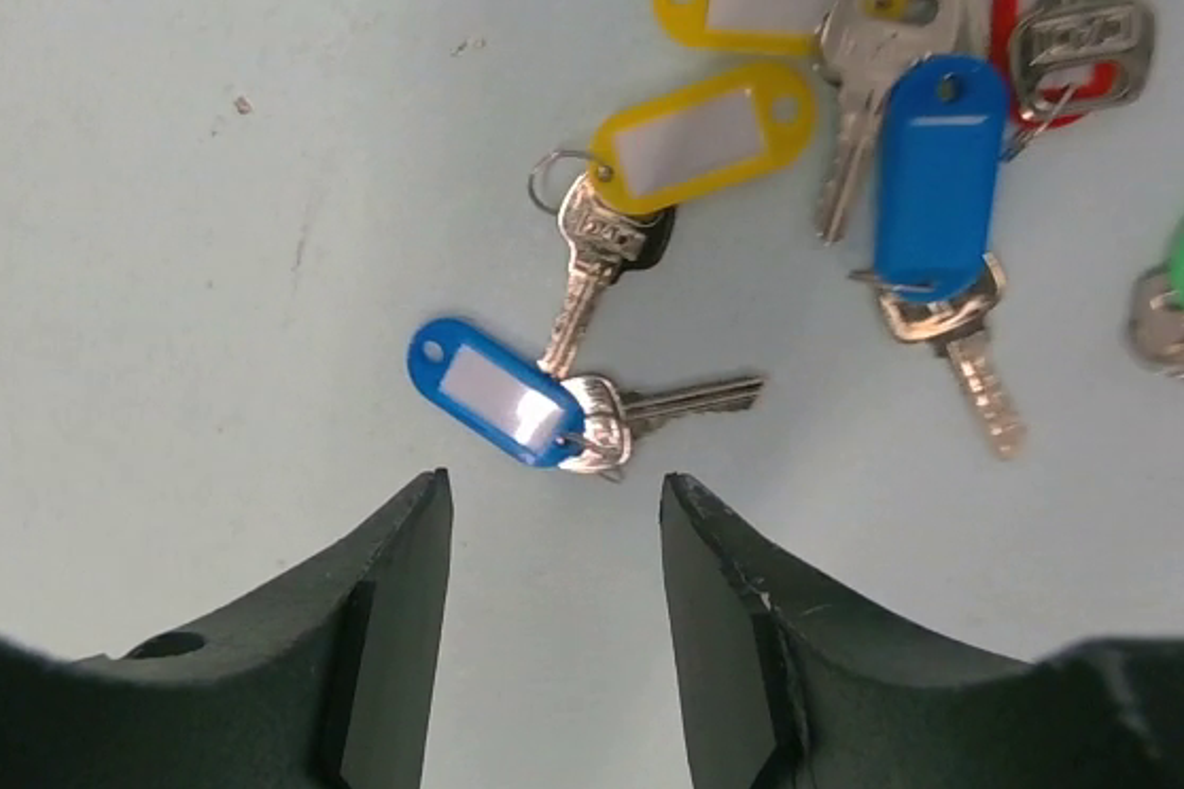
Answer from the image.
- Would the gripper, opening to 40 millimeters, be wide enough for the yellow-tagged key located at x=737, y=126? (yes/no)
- yes
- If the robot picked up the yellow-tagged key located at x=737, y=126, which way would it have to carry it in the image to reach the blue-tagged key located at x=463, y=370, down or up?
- down
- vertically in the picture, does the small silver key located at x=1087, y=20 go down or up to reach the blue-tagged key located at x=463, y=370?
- down
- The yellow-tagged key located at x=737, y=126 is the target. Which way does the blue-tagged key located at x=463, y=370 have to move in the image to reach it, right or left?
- right
